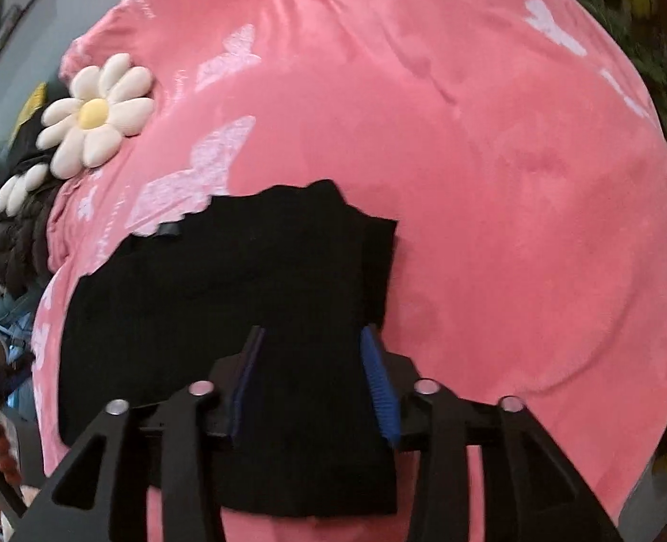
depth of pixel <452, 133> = 27.5 cm
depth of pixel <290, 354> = 17.1 cm
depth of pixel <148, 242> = 28.2 cm
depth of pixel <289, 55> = 51.1 cm
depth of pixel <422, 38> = 30.7 cm
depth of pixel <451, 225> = 22.6 cm
